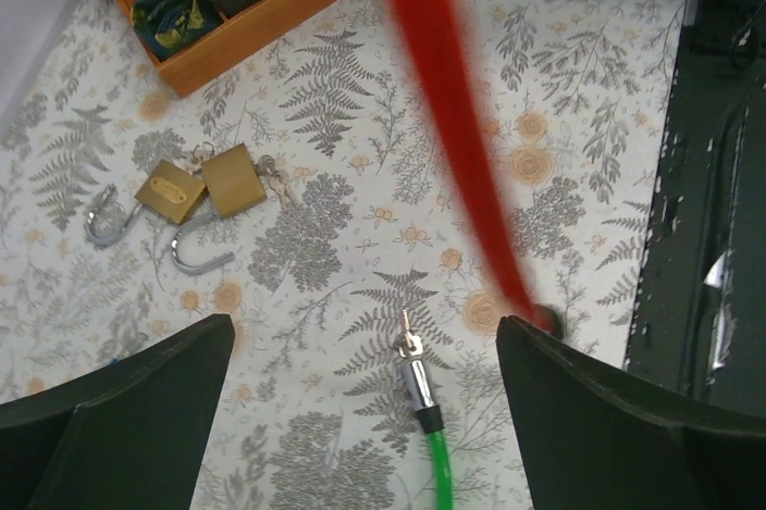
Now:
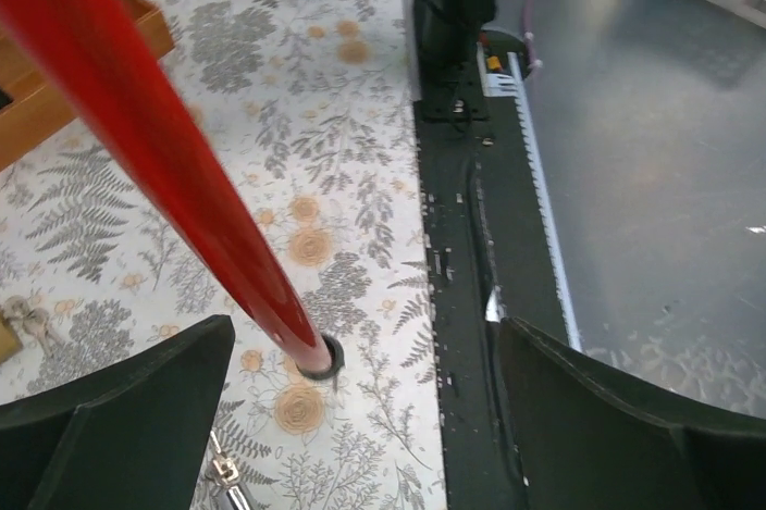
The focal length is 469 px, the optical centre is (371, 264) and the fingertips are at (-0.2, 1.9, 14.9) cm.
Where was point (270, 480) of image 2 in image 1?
[447, 366]
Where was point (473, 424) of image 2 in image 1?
[659, 378]
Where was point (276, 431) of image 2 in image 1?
[461, 326]
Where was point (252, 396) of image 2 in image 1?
[446, 290]
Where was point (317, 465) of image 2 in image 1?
[491, 367]
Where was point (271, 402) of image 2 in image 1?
[461, 300]
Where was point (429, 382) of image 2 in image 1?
[622, 325]
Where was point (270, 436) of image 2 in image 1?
[455, 329]
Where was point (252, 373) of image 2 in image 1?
[450, 270]
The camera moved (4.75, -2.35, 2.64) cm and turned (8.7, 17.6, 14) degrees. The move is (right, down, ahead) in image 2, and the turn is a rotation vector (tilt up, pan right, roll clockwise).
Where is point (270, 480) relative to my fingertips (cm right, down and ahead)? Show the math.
Same point in image 1: (447, 366)
Lens distortion: small
Without the rotation = (447, 366) rotated by (-8.7, -17.6, -14) degrees = (335, 437)
Disparity in x = 335 − 270 = 65 px
Pixels from centre = 335 − 371 = -36 px
Depth = (focal length × move right − pixels from centre × move ahead) ÷ disparity = (469 × 4.75 − (-36) × 2.64) ÷ 65 = (2227.75 − (-95.04)) ÷ 65 = 2322.79 ÷ 65 = 35.7 cm
Right of the camera = (x − centre x) × depth ÷ focal length = (270 − 371) × 35.7 ÷ 469 = -7.7 cm
Down from the camera = (y − centre y) × depth ÷ focal length = (480 − 264) × 35.7 ÷ 469 = 16.4 cm
Offset = (right, down, depth) − fingertips = (-7.7, 16.4, 35.7) − (-0.2, 1.9, 14.9) = (-7.5, 14.5, 20.8) cm
Between the fingers? no
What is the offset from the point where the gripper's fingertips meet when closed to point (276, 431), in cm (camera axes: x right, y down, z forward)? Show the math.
Same point in image 1: (461, 326)
Lens distortion: small
Without the rotation = (461, 326) rotated by (-8.7, -17.6, -14) degrees = (339, 392)
Disparity in x = 339 − 276 = 63 px
Pixels from centre = 339 − 371 = -32 px
Depth = (focal length × move right − pixels from centre × move ahead) ÷ disparity = (469 × 4.75 − (-32) × 2.64) ÷ 63 = (2227.75 − (-84.48)) ÷ 63 = 2312.23 ÷ 63 = 36.7 cm
Right of the camera = (x − centre x) × depth ÷ focal length = (276 − 371) × 36.7 ÷ 469 = -7.4 cm
Down from the camera = (y − centre y) × depth ÷ focal length = (431 − 264) × 36.7 ÷ 469 = 13.1 cm
Offset = (right, down, depth) − fingertips = (-7.4, 13.1, 36.7) − (-0.2, 1.9, 14.9) = (-7.2, 11.2, 21.8) cm
Between the fingers? no
